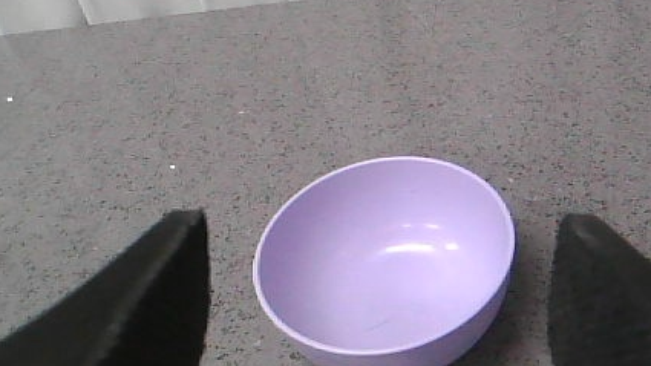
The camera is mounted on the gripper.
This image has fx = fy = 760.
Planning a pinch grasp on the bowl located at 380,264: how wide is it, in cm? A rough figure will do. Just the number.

13

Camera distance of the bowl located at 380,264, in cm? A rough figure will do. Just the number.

43

